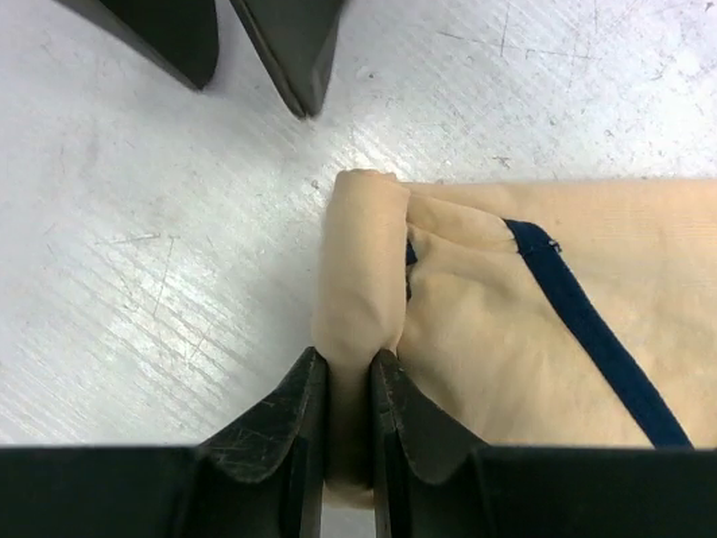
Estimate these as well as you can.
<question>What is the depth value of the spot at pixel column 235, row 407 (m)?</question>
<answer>Roughly 0.155 m.</answer>
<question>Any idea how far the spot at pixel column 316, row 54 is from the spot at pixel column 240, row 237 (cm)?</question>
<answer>Close to 6.3 cm.</answer>
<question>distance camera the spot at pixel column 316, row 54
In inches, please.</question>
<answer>It's roughly 4.2 in from the lens.</answer>
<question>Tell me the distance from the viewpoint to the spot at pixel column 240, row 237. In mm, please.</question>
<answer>The depth is 154 mm.</answer>
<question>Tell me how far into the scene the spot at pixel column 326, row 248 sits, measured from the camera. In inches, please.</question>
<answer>It's roughly 5.6 in from the lens.</answer>
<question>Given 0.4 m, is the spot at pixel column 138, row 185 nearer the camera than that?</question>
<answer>yes</answer>
